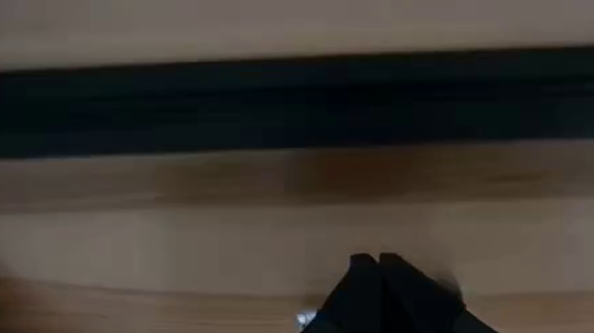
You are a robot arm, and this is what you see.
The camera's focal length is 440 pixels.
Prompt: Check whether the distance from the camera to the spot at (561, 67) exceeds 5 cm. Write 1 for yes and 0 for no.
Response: 1

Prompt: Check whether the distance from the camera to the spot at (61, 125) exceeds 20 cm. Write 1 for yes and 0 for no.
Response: 0

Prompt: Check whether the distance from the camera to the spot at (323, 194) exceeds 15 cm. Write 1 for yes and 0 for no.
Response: 0

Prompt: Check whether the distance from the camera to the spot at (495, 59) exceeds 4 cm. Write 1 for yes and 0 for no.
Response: 1

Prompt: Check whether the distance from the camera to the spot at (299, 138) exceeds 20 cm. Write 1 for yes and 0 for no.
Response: 0

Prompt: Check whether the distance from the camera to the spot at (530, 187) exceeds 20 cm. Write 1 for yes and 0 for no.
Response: 0

